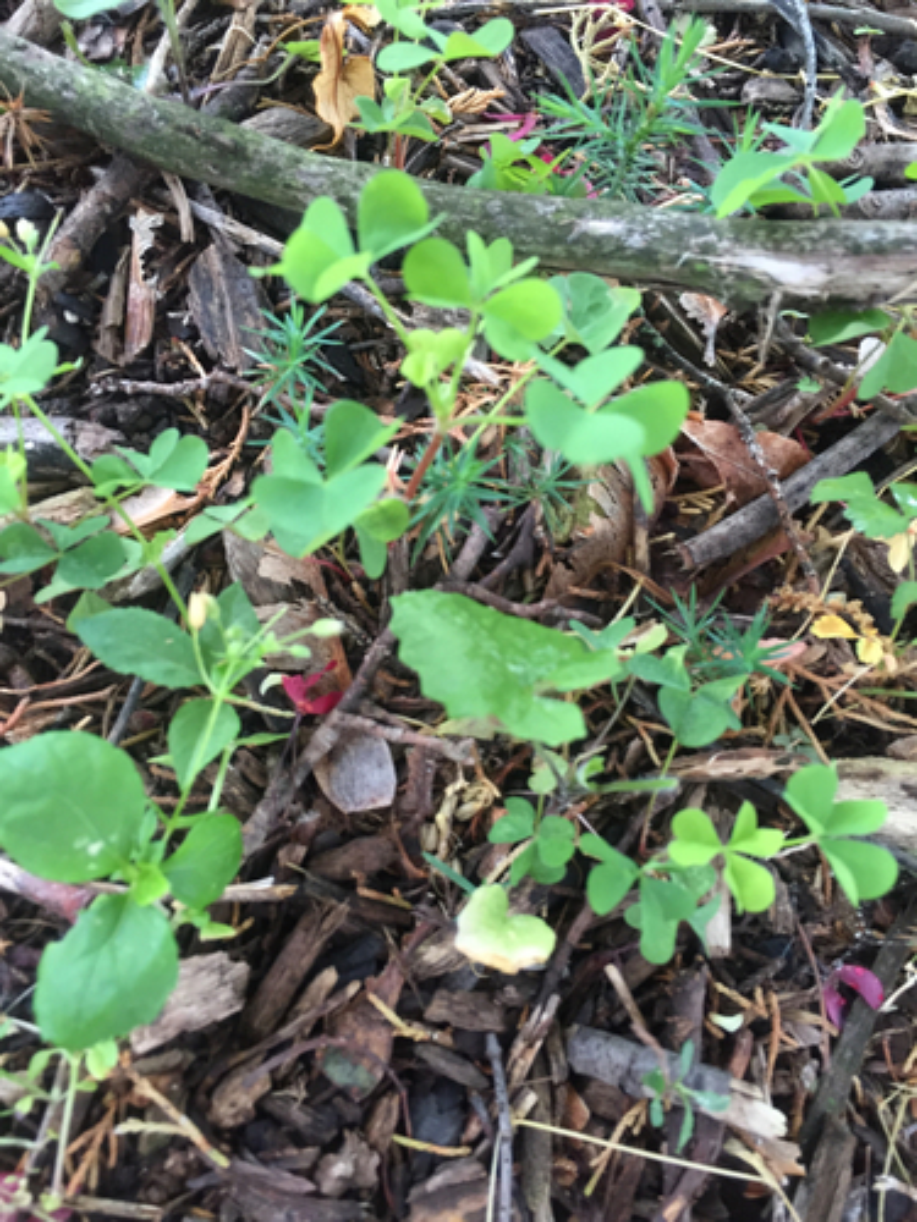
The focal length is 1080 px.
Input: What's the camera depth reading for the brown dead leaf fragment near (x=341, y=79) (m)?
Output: Approx. 0.272 meters.
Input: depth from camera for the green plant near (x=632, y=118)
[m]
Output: Approx. 0.273 meters.
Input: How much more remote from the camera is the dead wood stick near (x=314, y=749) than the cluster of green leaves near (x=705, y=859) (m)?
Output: Approx. 0.038 meters.
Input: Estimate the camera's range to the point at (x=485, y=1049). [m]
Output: Approx. 0.222 meters.
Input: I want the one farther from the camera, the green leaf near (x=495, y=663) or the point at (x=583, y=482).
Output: The point at (x=583, y=482).
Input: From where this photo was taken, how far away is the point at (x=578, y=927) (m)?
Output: Approx. 0.222 meters.
